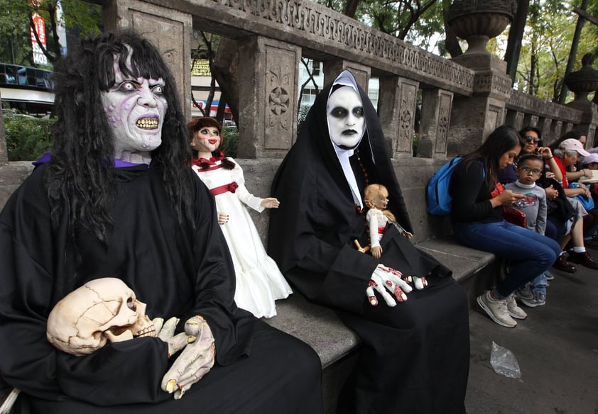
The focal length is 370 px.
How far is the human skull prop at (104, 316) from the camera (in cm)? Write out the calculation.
Endpoints: (46, 333), (145, 304)
Real size ≈ 34.9 cm
Size in the image = sqrt((145 - 46)^2 + (333 - 304)^2) = 103 px
Depth = focal length * real size / size in the image = 370 * 34.9 / 103 = 125.4 cm
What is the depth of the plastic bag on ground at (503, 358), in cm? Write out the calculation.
Endpoints: (492, 342), (519, 378)
Real size ≈ 35.3 cm
Size in the image = sqrt((519 - 492)^2 + (378 - 342)^2) = 45 px
Depth = focal length * real size / size in the image = 370 * 35.3 / 45 = 290.2 cm
